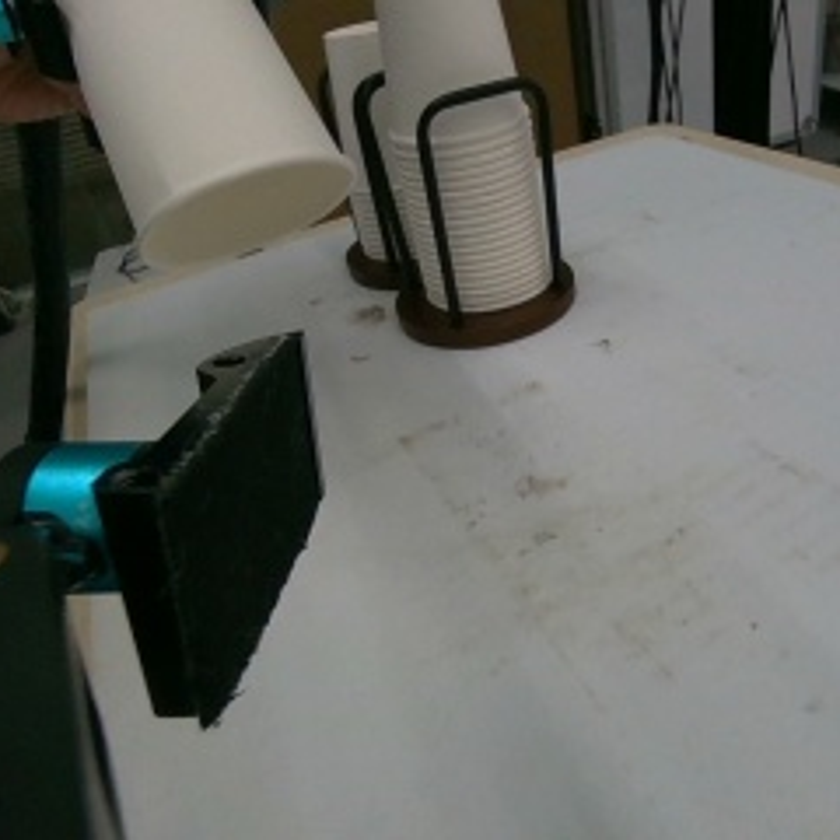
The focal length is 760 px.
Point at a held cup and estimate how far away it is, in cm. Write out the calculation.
Pixel: (197, 113)
Edges: (103, 144), (295, 77)
Size in pixels = √((295 − 103)² + (144 − 77)²) = 203 px
Actual size ≈ 5.7 cm
Depth = focal length × actual size / size in pixels = 760 × 5.7 / 203 = 21.3 cm
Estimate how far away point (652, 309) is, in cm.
42.1
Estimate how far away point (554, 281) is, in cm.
43.9
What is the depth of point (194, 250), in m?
0.235
